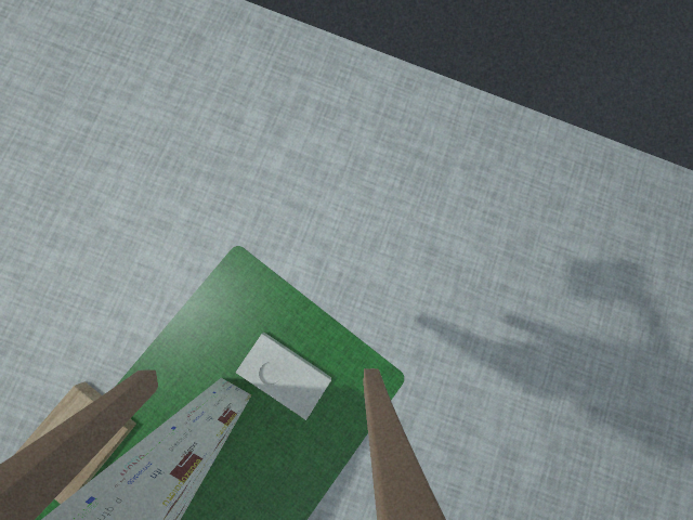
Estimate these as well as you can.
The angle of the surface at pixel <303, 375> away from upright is 90°.
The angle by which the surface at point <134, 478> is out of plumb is 0°.
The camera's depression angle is 83°.
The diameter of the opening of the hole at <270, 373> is 2.3 centimeters.
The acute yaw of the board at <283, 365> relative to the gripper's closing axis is 34°.
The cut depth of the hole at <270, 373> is 0.5 centimeters.
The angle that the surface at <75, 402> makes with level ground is 0°.
